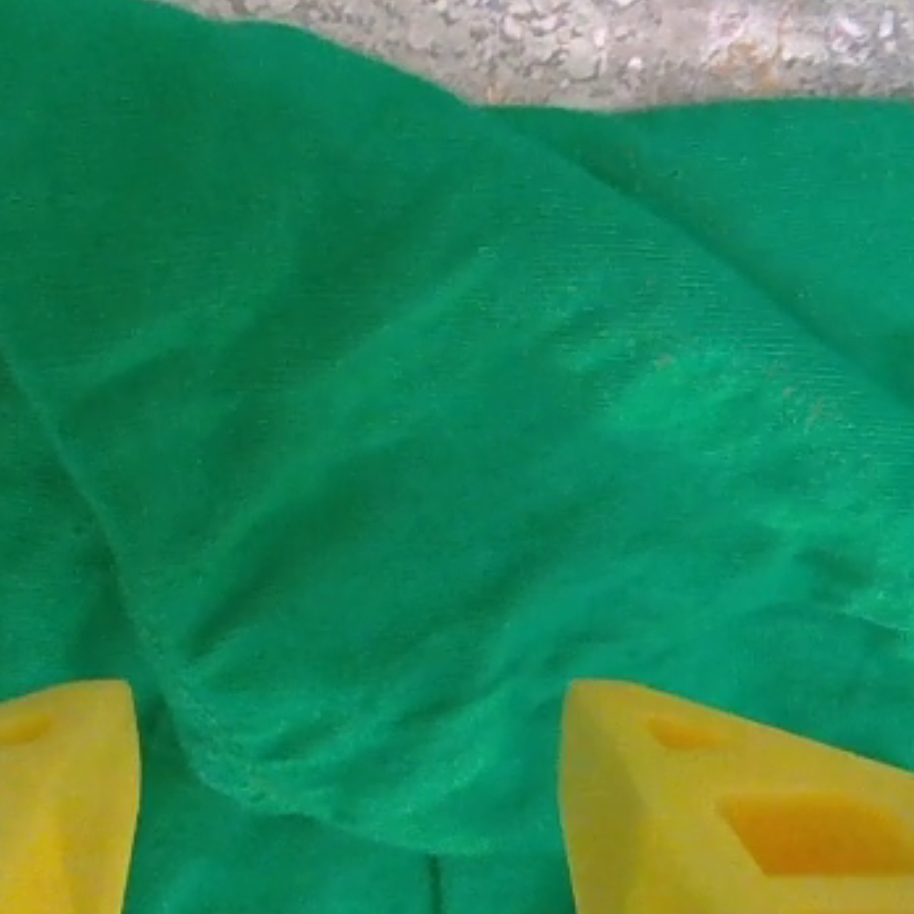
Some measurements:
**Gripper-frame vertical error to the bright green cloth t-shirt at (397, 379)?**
It's 2.5cm up in the gripper's frame.

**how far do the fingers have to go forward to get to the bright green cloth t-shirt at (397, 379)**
Estimated 2.3cm.

